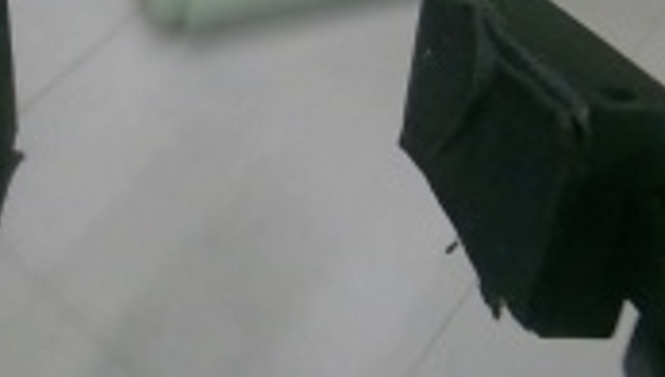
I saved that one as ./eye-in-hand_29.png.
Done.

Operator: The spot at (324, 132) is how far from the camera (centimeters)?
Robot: around 18.1 cm
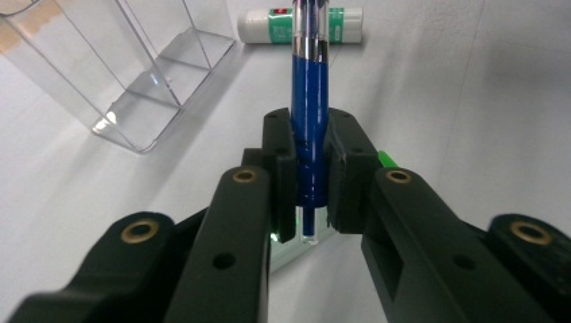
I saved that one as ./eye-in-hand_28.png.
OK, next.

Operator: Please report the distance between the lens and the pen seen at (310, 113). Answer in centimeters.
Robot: around 8.9 cm
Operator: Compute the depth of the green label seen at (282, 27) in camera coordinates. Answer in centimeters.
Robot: around 22.2 cm
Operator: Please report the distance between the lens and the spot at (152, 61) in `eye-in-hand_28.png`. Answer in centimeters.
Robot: around 17.8 cm
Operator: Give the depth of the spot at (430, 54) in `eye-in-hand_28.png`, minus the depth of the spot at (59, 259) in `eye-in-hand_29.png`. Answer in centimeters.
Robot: 6.2 cm
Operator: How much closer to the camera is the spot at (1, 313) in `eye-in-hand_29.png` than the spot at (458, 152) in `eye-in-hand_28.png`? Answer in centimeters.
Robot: 2.5 cm
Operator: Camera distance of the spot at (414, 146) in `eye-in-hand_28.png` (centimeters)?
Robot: around 17.9 cm
